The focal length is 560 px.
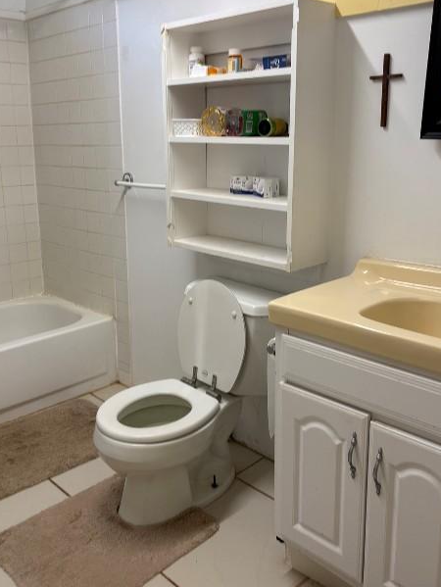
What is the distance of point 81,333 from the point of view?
2.83m

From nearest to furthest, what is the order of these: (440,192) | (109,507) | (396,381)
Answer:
(396,381) → (440,192) → (109,507)

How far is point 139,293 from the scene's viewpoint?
9.06 ft

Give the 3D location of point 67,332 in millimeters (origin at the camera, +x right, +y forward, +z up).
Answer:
(-761, 2771, -194)

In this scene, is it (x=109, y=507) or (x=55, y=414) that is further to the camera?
(x=55, y=414)

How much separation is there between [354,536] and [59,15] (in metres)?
2.73

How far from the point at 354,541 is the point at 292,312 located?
623 millimetres

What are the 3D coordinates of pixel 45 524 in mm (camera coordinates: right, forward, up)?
(-611, 1973, -807)

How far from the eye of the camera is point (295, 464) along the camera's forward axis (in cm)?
161

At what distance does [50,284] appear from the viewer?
338 centimetres

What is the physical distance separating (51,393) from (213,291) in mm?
1174

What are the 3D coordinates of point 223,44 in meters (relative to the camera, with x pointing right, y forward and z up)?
(0.01, 2.08, 0.94)

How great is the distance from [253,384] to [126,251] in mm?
1086

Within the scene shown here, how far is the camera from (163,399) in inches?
83.9

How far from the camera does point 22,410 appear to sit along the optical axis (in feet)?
8.81

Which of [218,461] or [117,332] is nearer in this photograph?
[218,461]

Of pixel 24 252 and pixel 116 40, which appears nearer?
pixel 116 40

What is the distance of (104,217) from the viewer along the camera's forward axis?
2857 mm

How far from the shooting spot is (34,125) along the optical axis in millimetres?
3182

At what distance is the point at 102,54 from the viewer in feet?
8.61

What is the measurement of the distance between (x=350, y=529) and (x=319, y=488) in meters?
0.12

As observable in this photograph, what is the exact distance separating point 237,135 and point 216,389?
3.08ft

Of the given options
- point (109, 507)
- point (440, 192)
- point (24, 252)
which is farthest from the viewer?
point (24, 252)
